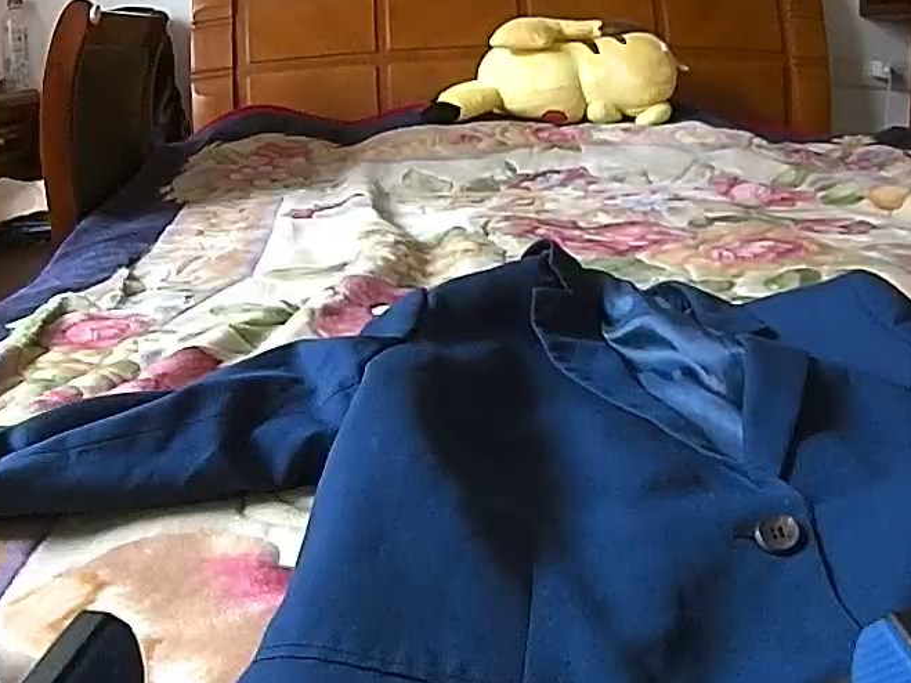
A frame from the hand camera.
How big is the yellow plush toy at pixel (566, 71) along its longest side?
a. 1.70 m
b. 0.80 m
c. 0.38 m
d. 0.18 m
c
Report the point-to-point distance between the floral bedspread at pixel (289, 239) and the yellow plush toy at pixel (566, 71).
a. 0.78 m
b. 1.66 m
a
